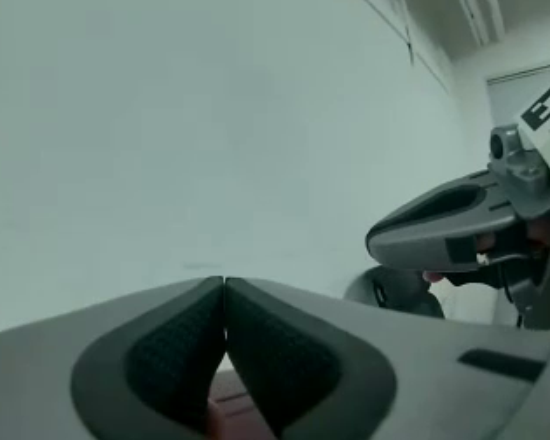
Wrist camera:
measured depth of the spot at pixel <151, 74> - 40.2 centimeters
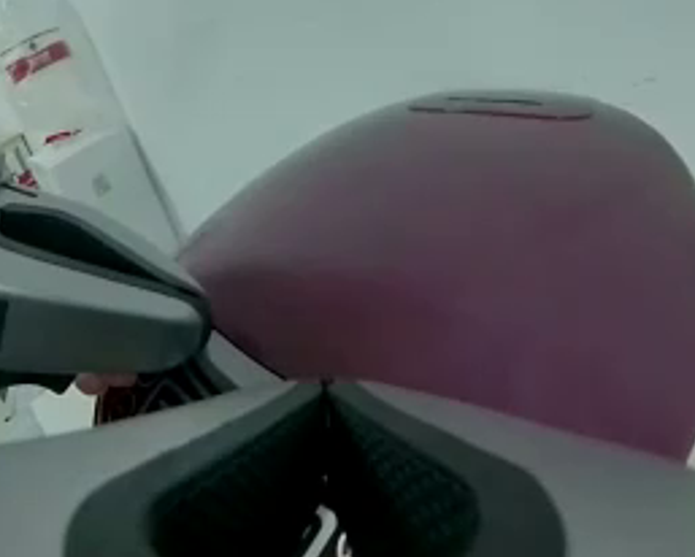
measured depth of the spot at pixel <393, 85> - 55.0 centimeters
